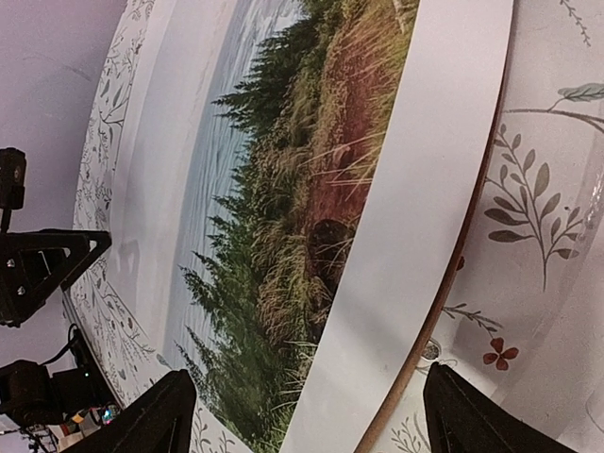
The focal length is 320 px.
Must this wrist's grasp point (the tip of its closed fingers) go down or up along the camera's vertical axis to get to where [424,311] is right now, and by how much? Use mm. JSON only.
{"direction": "up", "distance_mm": 21}

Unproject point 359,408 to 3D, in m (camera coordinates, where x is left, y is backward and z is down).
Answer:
(-0.024, -0.122, 0.079)

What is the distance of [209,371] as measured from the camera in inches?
7.21

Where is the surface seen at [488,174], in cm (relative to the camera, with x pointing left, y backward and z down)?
(-6.3, -9.7, -1.7)

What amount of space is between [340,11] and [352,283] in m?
0.122

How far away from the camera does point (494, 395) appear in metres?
0.093

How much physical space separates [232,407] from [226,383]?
16 mm

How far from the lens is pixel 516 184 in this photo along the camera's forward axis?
0.091 m

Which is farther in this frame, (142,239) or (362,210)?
(142,239)

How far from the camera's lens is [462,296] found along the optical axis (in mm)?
103

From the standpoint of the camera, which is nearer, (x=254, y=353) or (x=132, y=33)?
(x=254, y=353)

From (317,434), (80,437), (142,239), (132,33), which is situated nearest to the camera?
(317,434)

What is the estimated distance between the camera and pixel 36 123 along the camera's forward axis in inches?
13.92

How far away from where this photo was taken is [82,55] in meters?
0.365

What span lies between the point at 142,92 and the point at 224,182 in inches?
6.35

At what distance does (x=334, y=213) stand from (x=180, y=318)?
5.56 inches

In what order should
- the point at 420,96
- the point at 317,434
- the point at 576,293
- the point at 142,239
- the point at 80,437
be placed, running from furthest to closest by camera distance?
the point at 80,437 → the point at 142,239 → the point at 317,434 → the point at 420,96 → the point at 576,293

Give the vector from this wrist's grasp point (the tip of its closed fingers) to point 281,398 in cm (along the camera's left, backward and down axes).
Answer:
(1.3, -5.3, 3.6)

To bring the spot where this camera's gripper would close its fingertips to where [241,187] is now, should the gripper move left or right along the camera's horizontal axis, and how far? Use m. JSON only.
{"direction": "left", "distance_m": 0.034}

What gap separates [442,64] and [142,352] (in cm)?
31.1

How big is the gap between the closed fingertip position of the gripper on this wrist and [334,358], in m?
0.038

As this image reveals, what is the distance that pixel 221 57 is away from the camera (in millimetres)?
181

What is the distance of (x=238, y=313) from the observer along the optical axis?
16.7cm

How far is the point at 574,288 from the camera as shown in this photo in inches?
3.10

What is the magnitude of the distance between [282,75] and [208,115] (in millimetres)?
60

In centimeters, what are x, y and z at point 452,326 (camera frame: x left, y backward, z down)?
(-5.4, -10.5, 3.7)

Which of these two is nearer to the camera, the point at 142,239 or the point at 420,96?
the point at 420,96
